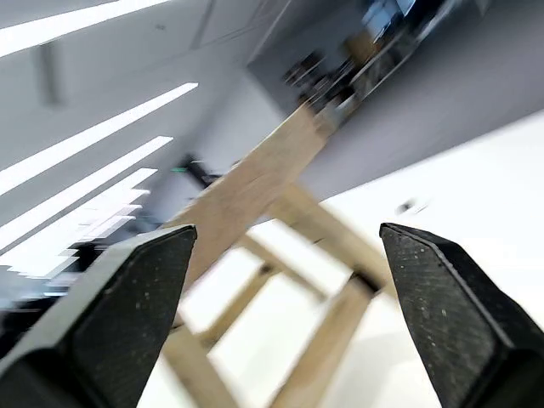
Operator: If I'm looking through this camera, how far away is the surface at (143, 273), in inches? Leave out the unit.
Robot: 2.6
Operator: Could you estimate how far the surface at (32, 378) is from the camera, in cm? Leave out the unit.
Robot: 4.4
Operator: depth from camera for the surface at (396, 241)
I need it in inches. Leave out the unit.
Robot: 3.5
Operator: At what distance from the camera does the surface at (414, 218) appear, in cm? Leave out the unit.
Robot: 40.1
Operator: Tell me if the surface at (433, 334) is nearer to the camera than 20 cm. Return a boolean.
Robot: true
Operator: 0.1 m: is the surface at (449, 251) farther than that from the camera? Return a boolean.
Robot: false
